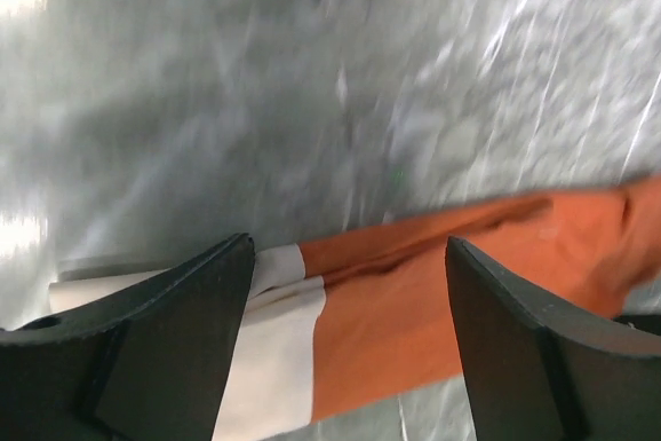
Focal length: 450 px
the orange fabric at (x=588, y=245) left/right of gripper ... right
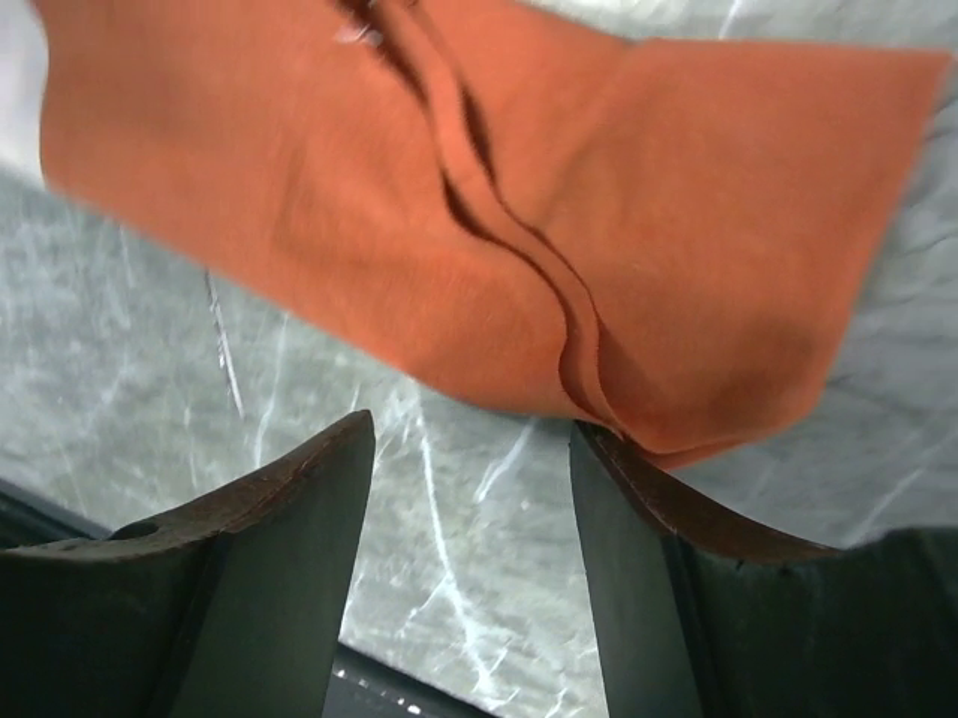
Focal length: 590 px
the orange fabric at (x=560, y=217) left/right of gripper ... right
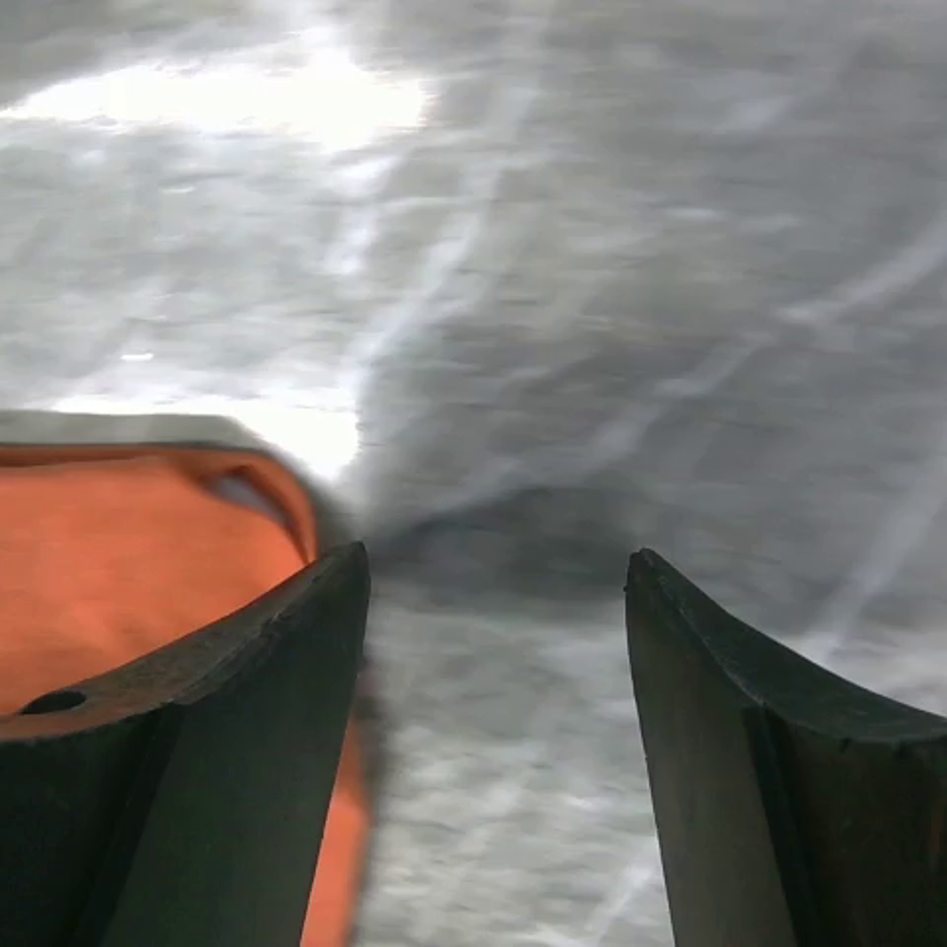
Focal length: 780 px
the orange fabric at (x=46, y=563) left/right of gripper ... left
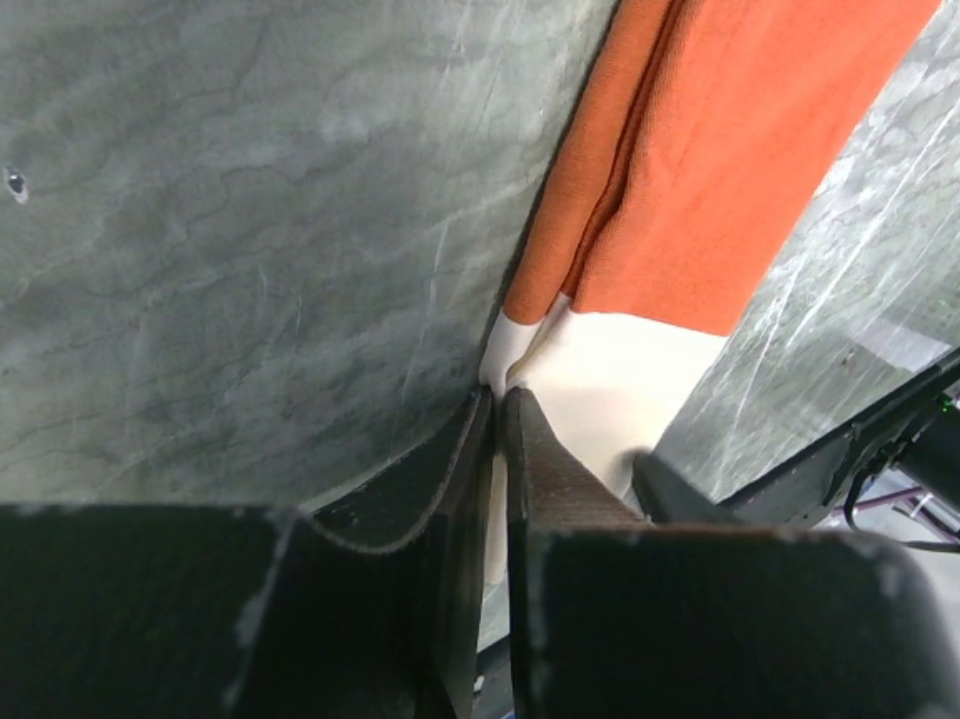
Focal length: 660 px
the orange fabric at (x=792, y=19) left/right of gripper ... right
